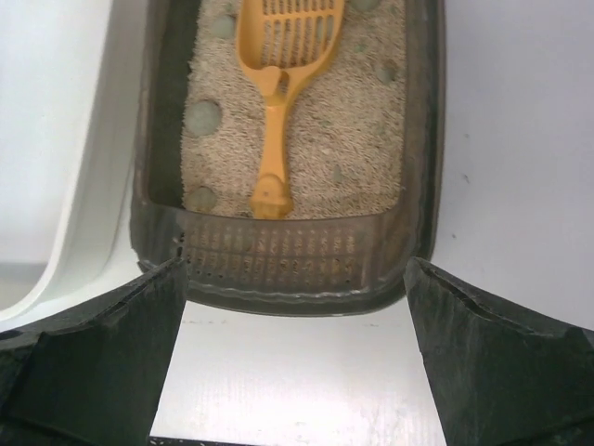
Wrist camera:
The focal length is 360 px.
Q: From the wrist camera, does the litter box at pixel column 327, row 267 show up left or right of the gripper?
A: Right, judging by the image.
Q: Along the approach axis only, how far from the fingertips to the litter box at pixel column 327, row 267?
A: 62 mm.
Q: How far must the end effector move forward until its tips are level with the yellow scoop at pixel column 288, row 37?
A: It's 297 mm.
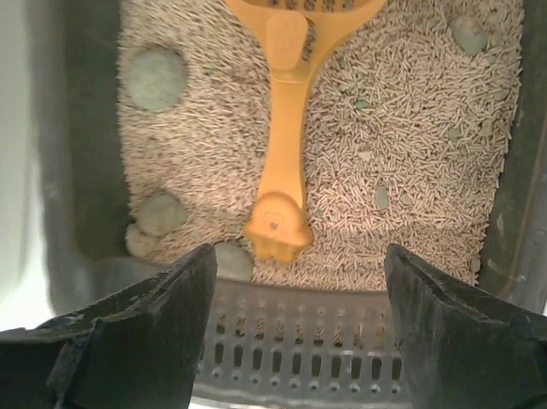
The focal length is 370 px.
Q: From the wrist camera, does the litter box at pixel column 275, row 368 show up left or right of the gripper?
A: Left, judging by the image.
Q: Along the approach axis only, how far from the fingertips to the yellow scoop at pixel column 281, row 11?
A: 103 mm.
